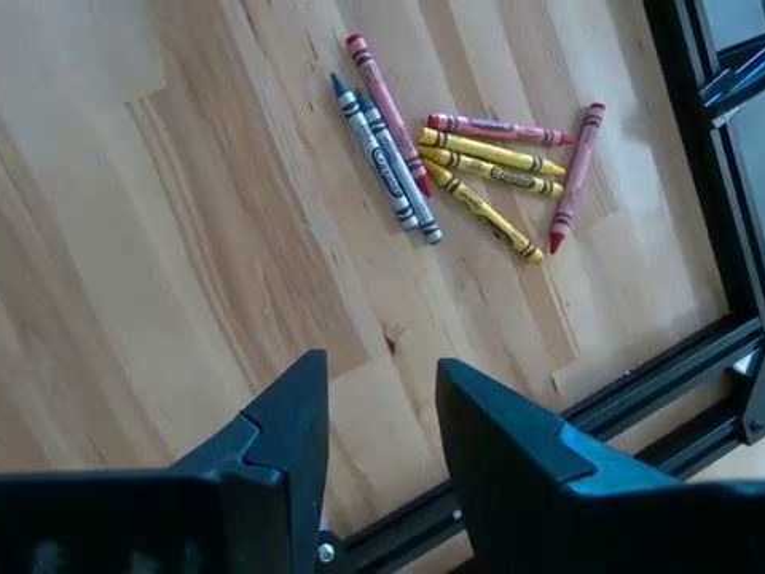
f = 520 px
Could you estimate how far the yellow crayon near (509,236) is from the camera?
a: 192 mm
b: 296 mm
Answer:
b: 296 mm
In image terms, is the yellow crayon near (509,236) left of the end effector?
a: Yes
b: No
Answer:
b: No
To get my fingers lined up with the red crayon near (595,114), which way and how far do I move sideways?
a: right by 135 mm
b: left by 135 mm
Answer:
a: right by 135 mm
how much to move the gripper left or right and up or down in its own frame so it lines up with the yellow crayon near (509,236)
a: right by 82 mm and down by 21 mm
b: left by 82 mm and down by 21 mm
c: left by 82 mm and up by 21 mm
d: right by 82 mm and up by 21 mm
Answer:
a: right by 82 mm and down by 21 mm
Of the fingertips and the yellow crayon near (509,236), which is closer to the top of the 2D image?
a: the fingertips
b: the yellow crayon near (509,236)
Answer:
b: the yellow crayon near (509,236)
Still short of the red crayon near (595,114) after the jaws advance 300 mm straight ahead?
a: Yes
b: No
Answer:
b: No
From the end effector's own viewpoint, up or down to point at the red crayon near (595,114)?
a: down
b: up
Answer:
b: up
